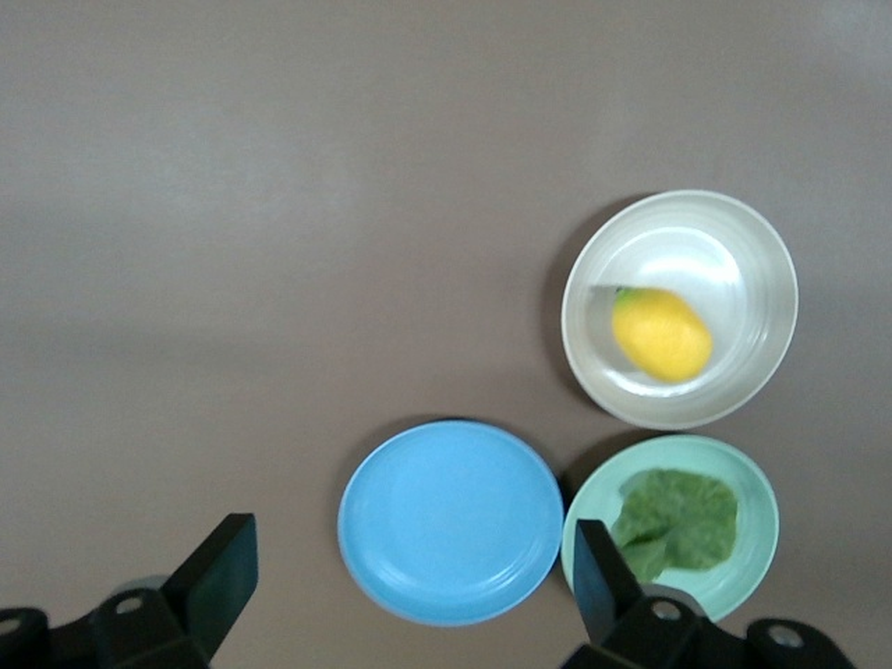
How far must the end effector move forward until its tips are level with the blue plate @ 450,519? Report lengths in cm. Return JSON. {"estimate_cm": 32.0}
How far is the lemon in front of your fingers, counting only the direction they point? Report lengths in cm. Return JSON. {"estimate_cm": 25.0}
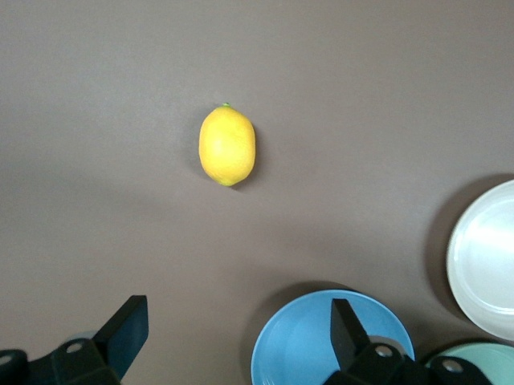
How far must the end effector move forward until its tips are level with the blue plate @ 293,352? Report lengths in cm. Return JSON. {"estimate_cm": 21.5}
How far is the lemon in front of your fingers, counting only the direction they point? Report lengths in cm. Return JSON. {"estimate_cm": 15.6}
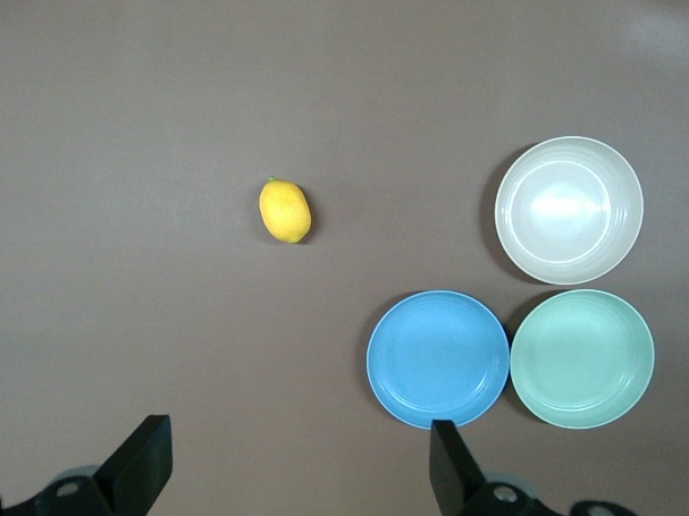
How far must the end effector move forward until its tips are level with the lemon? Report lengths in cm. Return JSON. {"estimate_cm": 39.8}
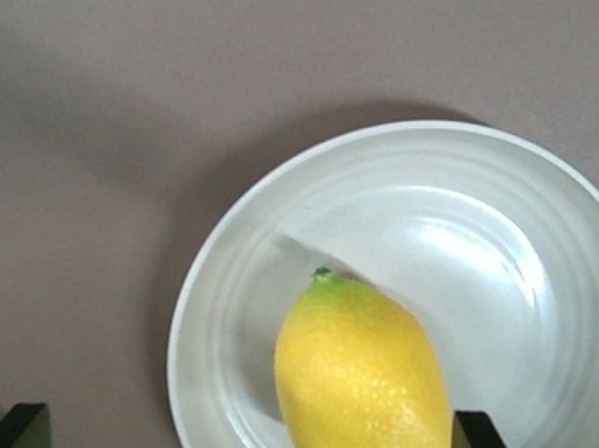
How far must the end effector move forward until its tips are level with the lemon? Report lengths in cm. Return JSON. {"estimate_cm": 6.9}
